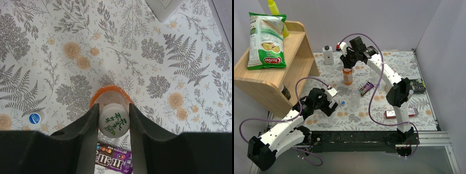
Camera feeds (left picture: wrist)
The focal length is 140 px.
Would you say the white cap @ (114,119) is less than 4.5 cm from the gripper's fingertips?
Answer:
yep
